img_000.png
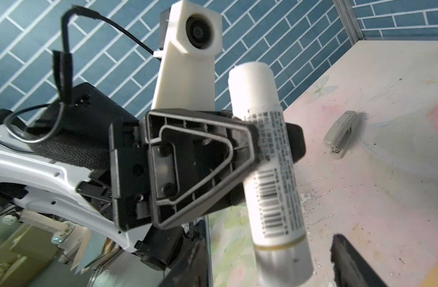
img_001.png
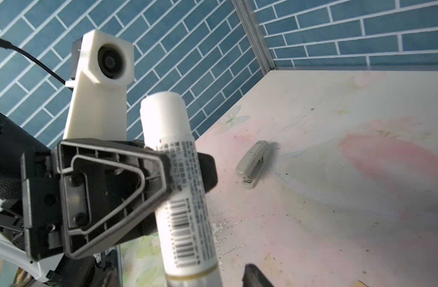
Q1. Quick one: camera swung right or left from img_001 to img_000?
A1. Left

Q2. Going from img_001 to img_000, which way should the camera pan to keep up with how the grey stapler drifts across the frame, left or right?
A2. Right

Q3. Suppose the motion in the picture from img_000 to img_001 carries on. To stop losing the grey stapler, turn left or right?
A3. Left

